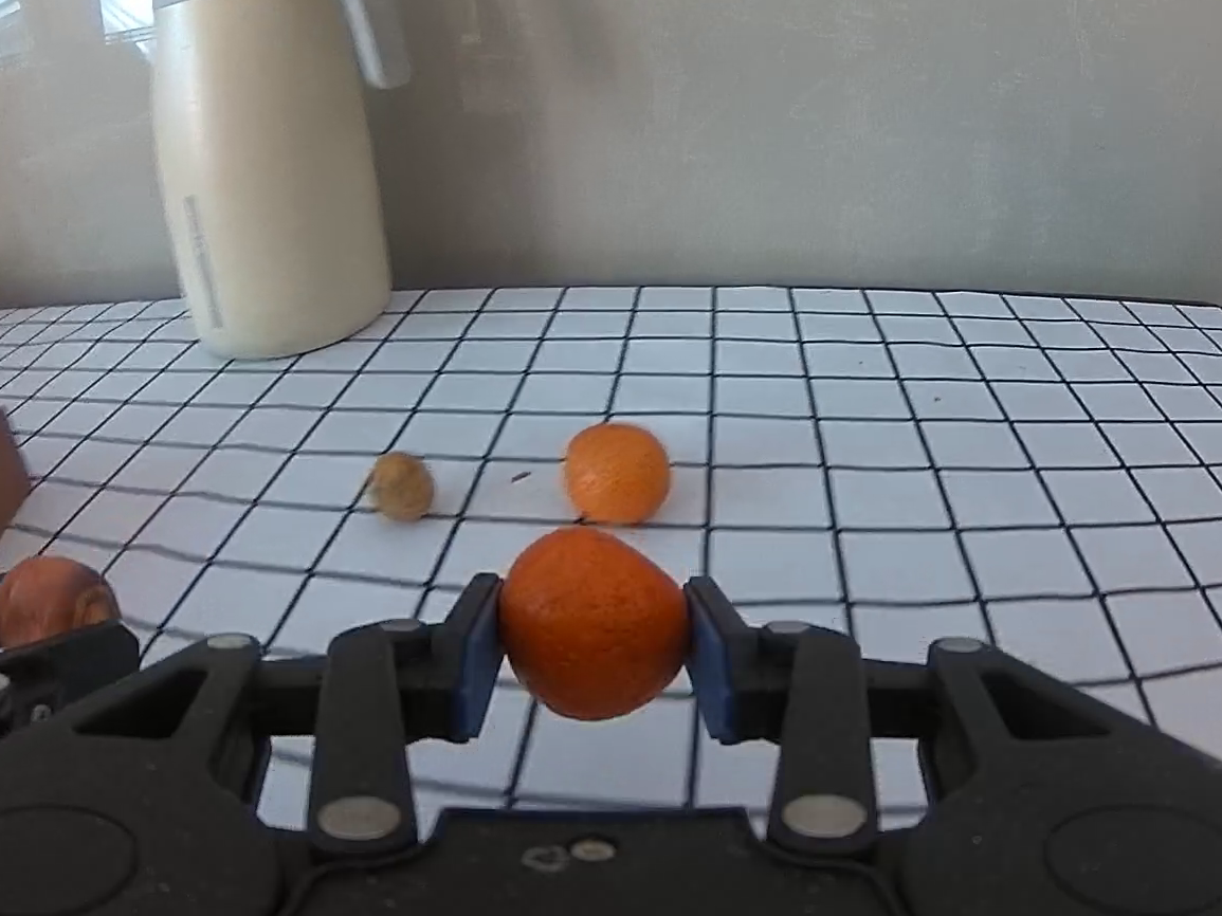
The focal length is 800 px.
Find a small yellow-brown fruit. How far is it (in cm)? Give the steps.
Position in the image: (399, 482)
Endpoints: (367, 487), (434, 487)
Apparent span = 434 - 367 = 67 px
True span ≈ 2.6 cm
Distance from the camera = focal length · true span / apparent span = 800 · 2.6 / 67 = 31.0 cm
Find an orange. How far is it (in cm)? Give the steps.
Position in the image: (616, 469)
Endpoints: (563, 473), (670, 473)
Apparent span = 670 - 563 = 107 px
True span ≈ 3.8 cm
Distance from the camera = focal length · true span / apparent span = 800 · 3.8 / 107 = 28.4 cm
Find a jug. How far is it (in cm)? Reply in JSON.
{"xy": [275, 10], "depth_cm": 35.8}
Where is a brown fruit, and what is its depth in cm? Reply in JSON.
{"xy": [46, 597], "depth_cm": 14.7}
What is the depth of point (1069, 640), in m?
0.215
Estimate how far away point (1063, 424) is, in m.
0.325
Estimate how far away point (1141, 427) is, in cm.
31.7
